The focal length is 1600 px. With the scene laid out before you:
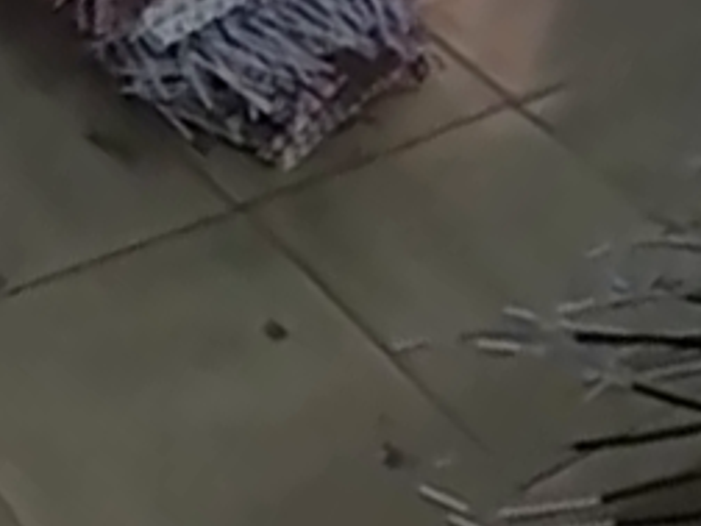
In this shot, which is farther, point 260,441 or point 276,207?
point 276,207

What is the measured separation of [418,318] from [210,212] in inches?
10.20

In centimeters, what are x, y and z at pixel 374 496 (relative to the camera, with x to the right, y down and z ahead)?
(1.9, 20.1, 140.6)

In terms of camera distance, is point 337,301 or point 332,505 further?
point 337,301

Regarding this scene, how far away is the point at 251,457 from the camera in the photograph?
56.52 inches

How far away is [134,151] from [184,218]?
0.115 meters

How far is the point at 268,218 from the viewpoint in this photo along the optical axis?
165.8 centimetres

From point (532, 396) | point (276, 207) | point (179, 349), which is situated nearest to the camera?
point (532, 396)

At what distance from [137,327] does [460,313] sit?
303 mm

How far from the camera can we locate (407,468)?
1.436m

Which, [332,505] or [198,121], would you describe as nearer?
[332,505]

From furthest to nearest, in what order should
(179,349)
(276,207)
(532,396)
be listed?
(276,207), (179,349), (532,396)

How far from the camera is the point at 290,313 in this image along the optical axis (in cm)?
157.3

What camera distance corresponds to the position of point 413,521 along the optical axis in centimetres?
135.0

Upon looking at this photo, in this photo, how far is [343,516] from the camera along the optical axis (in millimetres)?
1390

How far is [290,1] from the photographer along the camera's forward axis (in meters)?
1.734

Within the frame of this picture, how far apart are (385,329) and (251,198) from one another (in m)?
0.220

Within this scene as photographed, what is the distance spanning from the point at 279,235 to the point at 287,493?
0.329 metres

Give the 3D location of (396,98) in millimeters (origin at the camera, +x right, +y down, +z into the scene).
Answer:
(50, -178, 1751)

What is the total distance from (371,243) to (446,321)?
124mm

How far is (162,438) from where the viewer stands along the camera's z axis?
1.438 metres

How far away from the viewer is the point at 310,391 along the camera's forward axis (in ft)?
4.934

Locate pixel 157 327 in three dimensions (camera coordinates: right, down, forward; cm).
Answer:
(-18.3, 6.2, 152.0)
